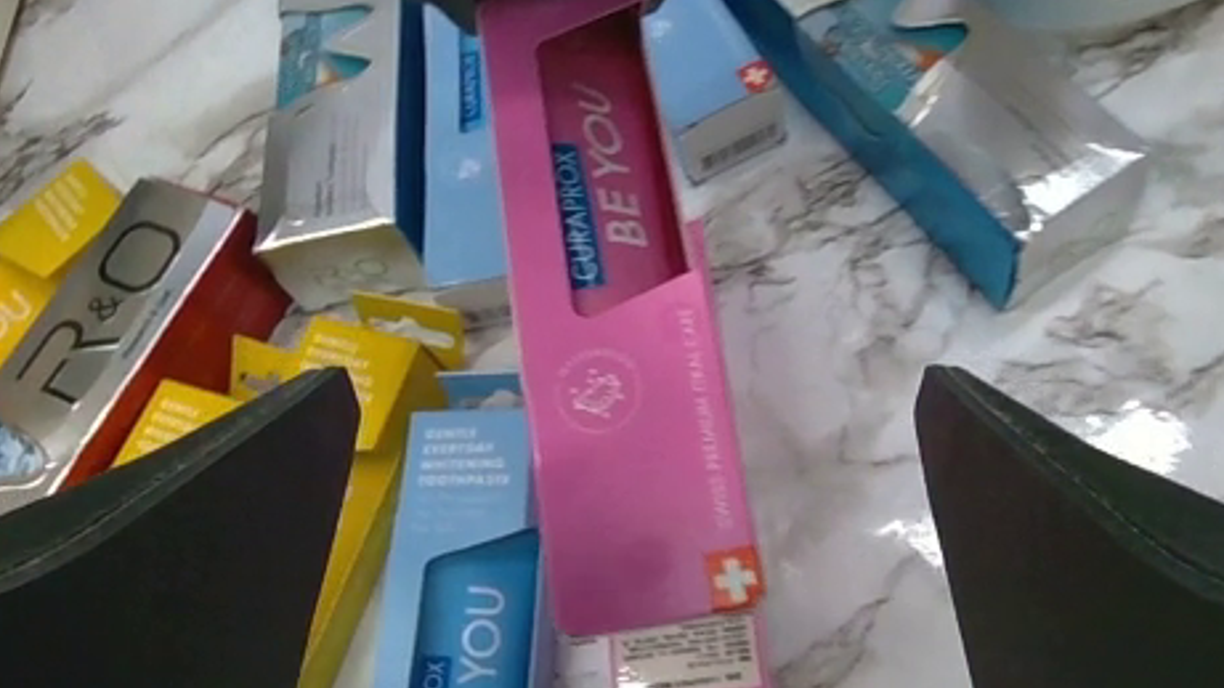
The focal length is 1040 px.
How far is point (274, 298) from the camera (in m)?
0.35
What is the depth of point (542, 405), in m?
0.19
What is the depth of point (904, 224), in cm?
32.7
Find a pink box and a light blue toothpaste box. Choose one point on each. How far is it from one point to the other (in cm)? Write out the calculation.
Pink box: pixel (646, 524), depth ≈ 17.8 cm
Light blue toothpaste box: pixel (718, 91), depth ≈ 32.4 cm
Difference in the image plane ≈ 10.0 cm
Depth difference = 32.4 − 17.8 = 14.6 cm
Total distance = √(difference in the image plane² + depth difference²) = √(10.0² + 14.6²) = 17.7 cm
